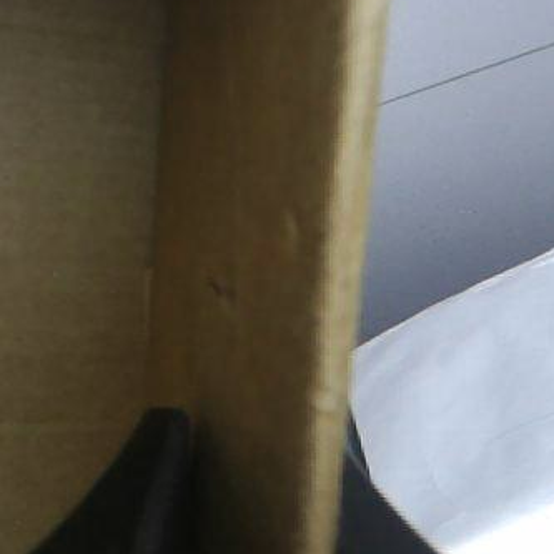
range to the box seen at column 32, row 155 from gripper tips: 0.076 m
